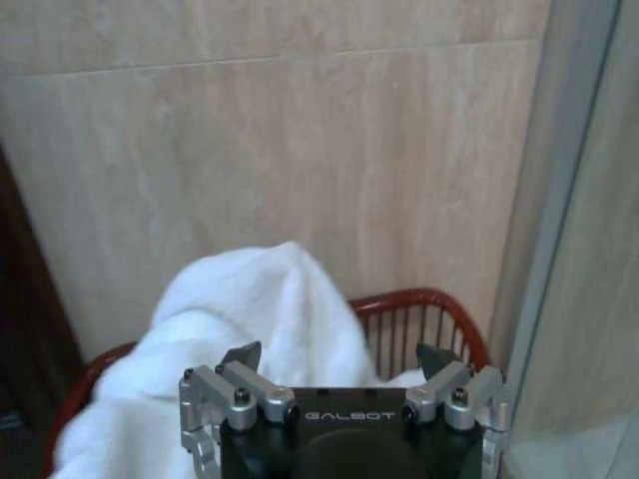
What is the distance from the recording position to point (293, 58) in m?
0.29

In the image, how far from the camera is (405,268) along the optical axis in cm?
39.4

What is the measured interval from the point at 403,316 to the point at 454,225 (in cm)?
10.4

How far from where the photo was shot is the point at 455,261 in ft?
1.32

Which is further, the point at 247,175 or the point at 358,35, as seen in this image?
the point at 247,175

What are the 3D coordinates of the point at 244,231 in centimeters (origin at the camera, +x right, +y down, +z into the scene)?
(-8.4, -1.0, 34.4)

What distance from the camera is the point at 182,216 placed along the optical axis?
0.33 metres

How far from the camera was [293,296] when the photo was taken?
0.26 metres

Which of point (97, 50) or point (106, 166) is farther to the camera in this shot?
point (106, 166)

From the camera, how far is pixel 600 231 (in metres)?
0.38

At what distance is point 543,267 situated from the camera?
0.37m

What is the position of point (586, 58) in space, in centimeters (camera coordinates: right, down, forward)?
(24.1, -12.7, 29.5)

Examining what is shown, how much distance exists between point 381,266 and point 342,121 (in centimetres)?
14.0

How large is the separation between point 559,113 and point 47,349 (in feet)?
1.79

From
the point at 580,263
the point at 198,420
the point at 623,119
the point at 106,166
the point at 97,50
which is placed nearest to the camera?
the point at 198,420

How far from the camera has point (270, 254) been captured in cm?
27.1

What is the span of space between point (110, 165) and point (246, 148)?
0.414 feet

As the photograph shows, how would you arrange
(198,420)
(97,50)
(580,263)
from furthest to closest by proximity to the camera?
(580,263) > (97,50) > (198,420)

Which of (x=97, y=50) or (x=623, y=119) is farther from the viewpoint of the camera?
(x=623, y=119)

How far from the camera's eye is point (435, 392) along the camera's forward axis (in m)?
0.14

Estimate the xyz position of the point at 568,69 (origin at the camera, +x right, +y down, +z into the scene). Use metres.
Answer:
(0.232, -0.124, 0.304)

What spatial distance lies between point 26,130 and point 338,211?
11.41 inches

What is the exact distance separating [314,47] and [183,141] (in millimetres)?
139
